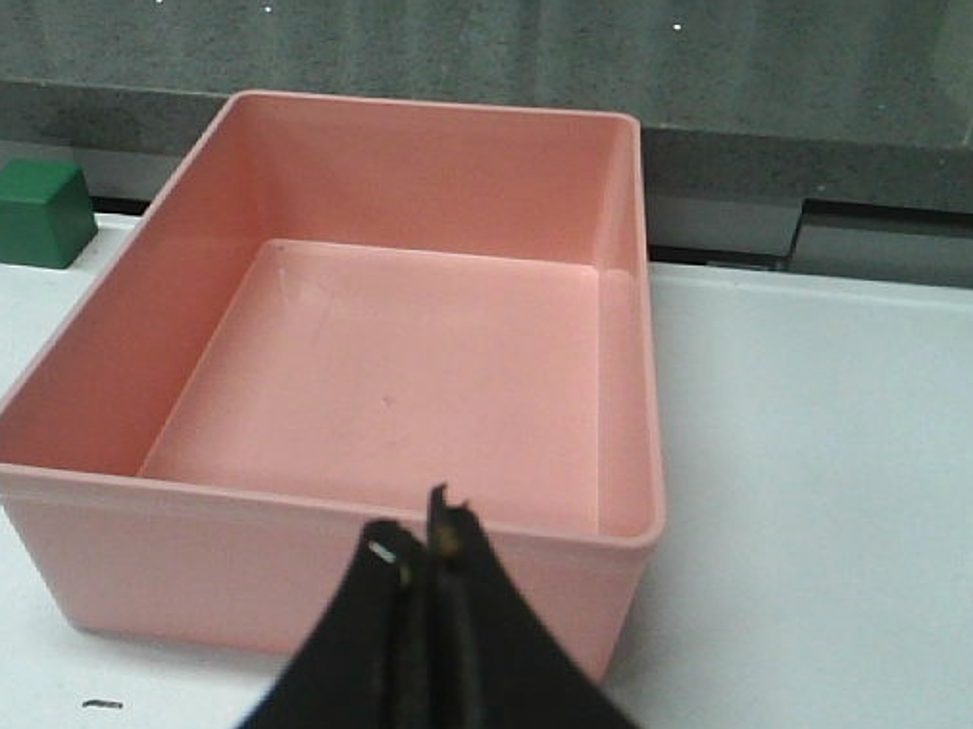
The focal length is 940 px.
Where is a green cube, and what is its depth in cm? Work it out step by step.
Position in the image: (33, 206)
Edges: (20, 160), (52, 267)
Size in the image = √((52 - 20)² + (267 - 160)²) = 112 px
Real size ≈ 7.2 cm
Depth = focal length × real size / size in the image = 940 × 7.2 / 112 = 60.4 cm
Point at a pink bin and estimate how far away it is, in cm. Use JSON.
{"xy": [370, 302], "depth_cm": 56.5}
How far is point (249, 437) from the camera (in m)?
0.47
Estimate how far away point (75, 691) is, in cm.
37.2
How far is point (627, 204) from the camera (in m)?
0.49
